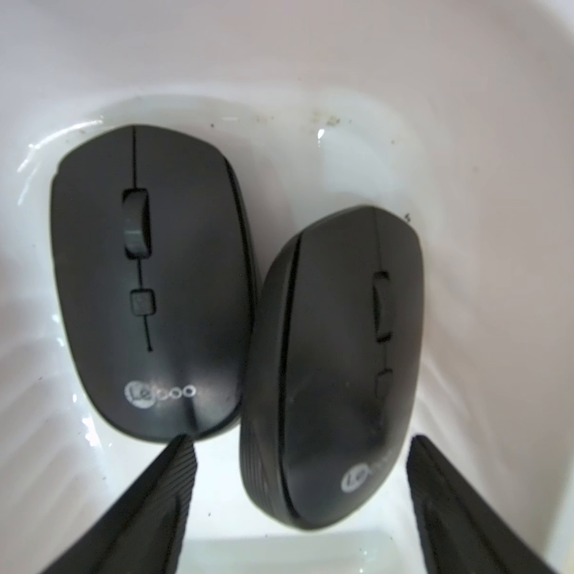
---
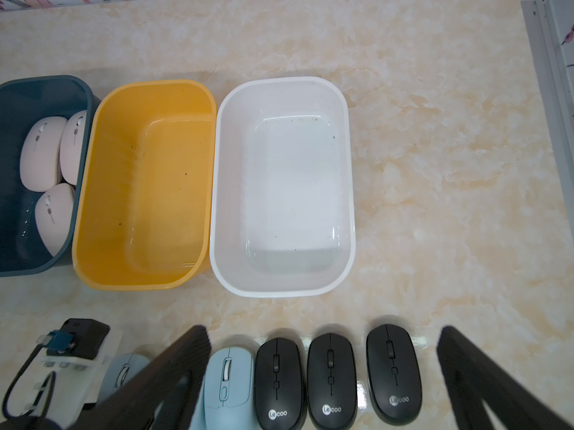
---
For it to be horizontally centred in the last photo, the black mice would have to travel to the left.
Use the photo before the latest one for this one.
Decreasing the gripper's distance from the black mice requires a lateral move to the left.
